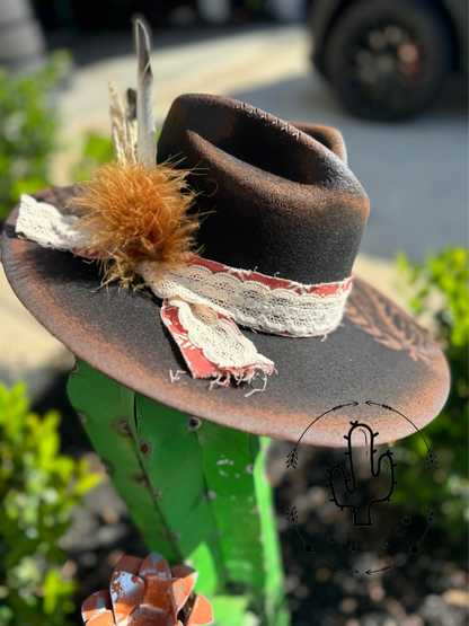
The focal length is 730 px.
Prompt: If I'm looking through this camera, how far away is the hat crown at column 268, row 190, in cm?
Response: 55.9 cm.

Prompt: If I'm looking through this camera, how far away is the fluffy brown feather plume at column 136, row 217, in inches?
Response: The fluffy brown feather plume at column 136, row 217 sits about 22.8 in away.

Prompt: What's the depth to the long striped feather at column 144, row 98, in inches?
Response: 23.9 in or so.

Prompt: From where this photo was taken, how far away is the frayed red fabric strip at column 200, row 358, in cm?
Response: Maybe 54.4 cm.

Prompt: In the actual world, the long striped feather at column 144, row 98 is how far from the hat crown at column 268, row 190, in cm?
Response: That's roughly 14.0 cm.

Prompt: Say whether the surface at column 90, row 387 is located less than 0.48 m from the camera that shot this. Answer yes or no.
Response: no

